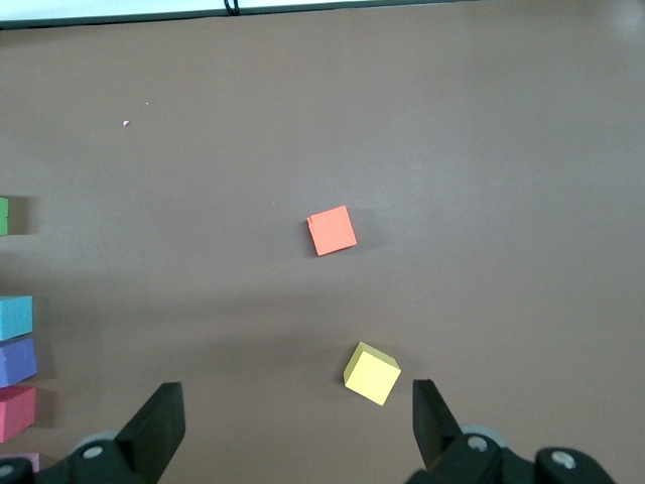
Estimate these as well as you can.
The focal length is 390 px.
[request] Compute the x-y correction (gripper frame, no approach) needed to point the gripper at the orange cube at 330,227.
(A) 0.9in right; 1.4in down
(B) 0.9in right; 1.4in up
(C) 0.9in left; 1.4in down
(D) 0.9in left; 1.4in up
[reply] B
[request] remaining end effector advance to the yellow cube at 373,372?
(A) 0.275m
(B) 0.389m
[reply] B
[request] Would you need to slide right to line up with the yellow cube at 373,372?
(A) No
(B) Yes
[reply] B
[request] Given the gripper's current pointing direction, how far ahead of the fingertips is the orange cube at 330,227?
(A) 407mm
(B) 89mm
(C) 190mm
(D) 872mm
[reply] A
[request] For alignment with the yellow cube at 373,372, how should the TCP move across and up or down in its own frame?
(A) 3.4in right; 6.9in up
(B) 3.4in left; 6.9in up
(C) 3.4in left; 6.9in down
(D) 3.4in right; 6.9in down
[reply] D
